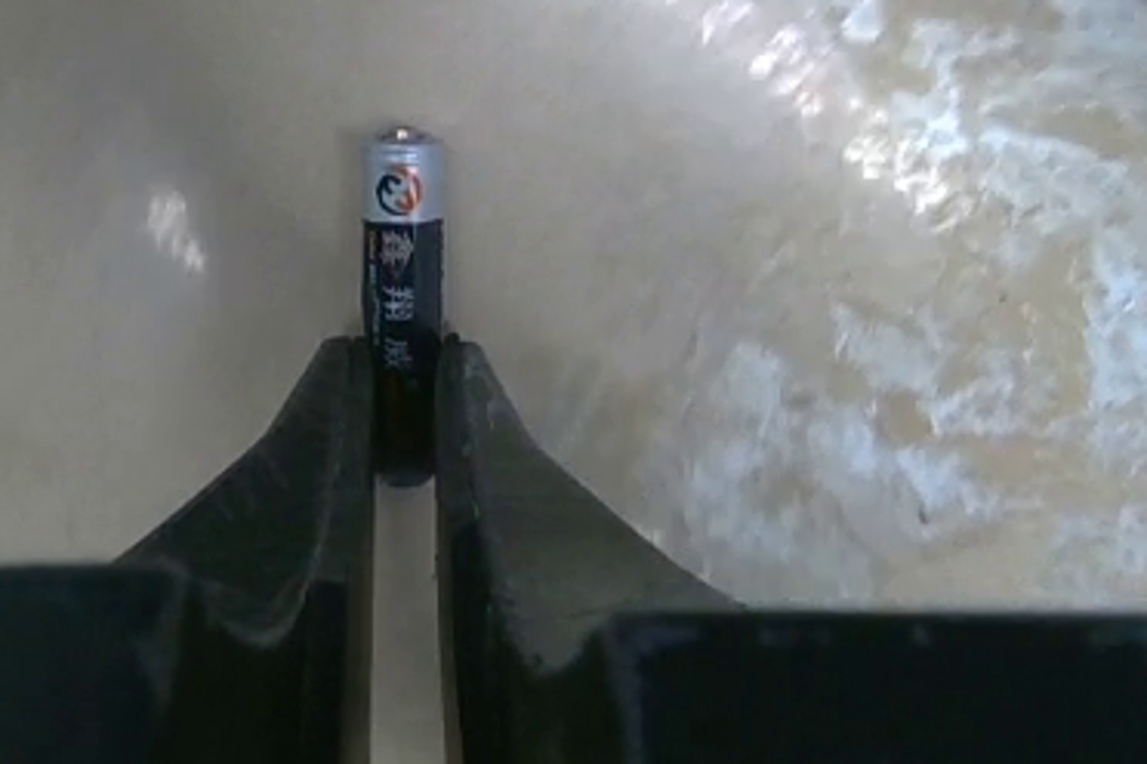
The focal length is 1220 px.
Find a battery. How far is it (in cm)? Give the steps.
Location: (405, 158)
Edges: (399, 482), (405, 128)
Apparent span = sqrt((405 - 399)**2 + (482 - 128)**2) = 354 px
True span ~ 4.3 cm
Distance from the camera = focal length * true span / apparent span = 1220 * 4.3 / 354 = 14.8 cm
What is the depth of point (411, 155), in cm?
14.1
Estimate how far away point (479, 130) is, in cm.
14.7
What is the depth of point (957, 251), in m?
0.153
